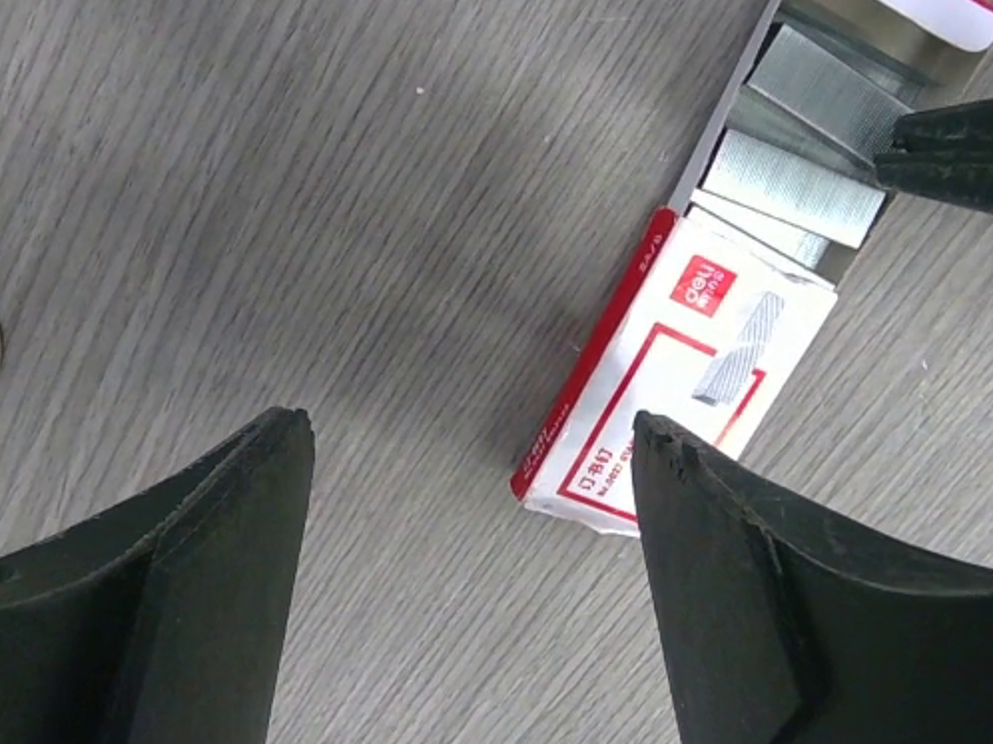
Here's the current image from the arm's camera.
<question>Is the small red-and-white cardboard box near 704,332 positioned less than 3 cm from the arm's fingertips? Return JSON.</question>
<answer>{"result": false}</answer>
